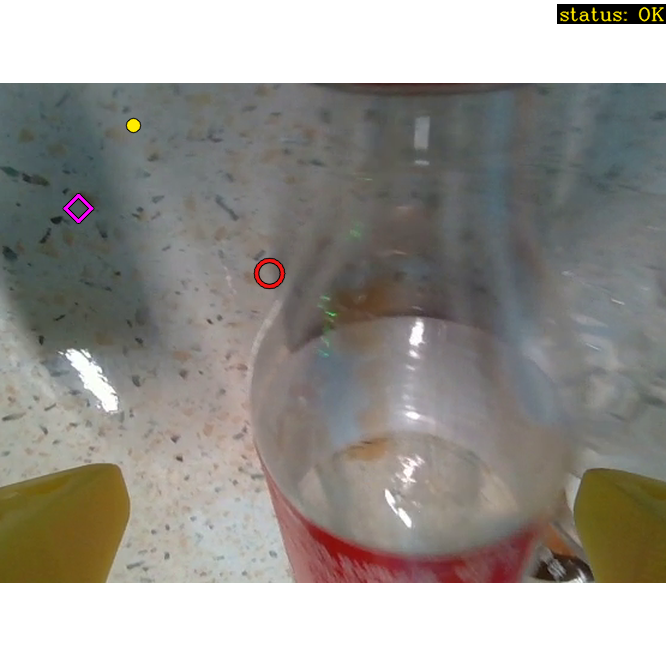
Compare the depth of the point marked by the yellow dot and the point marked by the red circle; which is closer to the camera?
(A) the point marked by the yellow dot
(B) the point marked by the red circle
A
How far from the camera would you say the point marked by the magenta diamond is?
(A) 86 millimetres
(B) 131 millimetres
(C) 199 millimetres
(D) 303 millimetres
A
